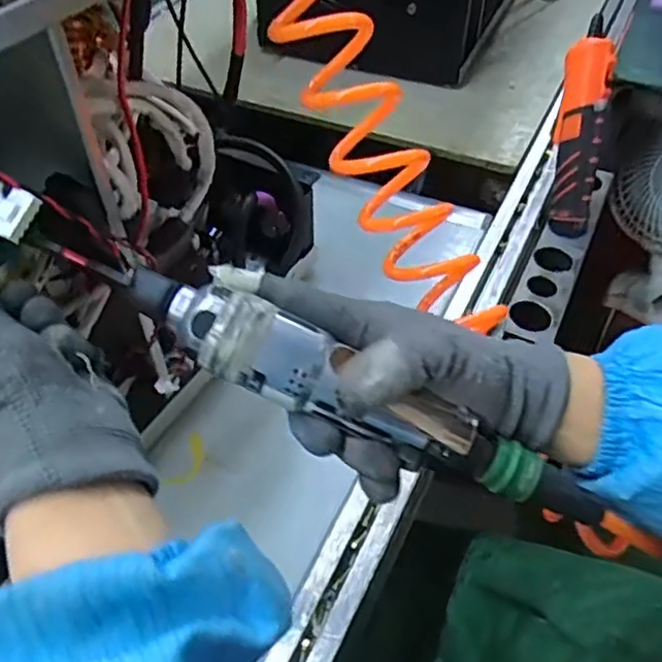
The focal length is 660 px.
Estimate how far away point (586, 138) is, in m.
0.674
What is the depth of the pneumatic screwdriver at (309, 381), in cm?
31.2
